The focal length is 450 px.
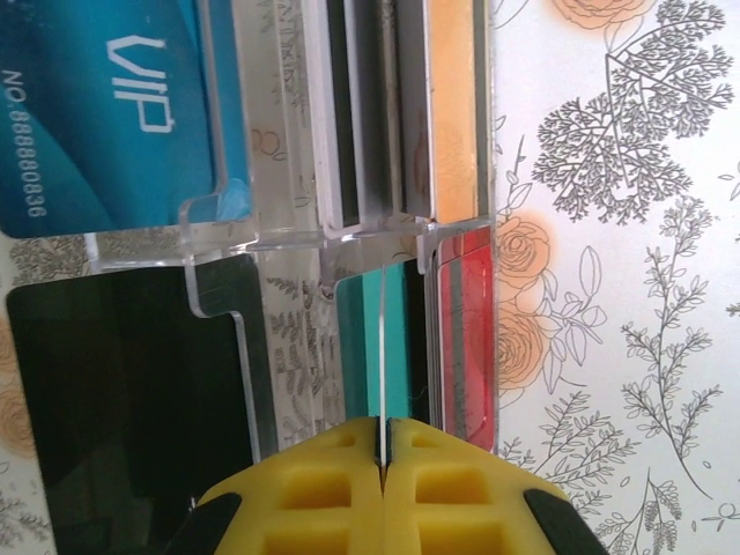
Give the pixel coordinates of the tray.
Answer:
[139,249]

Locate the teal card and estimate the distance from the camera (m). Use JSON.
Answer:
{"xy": [400, 335], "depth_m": 0.139}

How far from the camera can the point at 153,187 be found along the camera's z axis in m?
0.104

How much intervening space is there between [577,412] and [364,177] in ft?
0.465

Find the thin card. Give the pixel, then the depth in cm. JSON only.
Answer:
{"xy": [379, 347], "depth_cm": 13.4}

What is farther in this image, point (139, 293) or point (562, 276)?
point (562, 276)

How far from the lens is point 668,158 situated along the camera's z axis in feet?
0.558

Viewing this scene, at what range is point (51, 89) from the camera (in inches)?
3.55

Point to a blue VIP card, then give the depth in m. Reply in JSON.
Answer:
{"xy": [116, 104], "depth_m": 0.097}

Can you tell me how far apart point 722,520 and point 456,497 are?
0.199 metres

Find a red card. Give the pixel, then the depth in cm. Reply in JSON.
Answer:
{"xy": [468, 335], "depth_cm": 15.3}

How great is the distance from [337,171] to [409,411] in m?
0.079

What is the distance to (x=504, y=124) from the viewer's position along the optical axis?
175 millimetres

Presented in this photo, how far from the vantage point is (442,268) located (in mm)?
137

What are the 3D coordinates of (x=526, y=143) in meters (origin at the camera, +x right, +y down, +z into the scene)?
(0.060, -0.052, 0.175)

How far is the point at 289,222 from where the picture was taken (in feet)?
0.615

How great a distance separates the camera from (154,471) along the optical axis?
112 mm

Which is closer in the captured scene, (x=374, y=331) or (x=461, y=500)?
(x=461, y=500)

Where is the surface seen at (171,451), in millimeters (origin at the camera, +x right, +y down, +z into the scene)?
(-51, 43, 112)

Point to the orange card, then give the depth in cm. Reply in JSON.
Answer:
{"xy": [451, 104], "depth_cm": 13.9}

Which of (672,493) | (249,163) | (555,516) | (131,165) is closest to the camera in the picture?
(555,516)

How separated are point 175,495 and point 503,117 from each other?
0.547ft

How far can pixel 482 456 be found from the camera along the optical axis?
0.238 ft
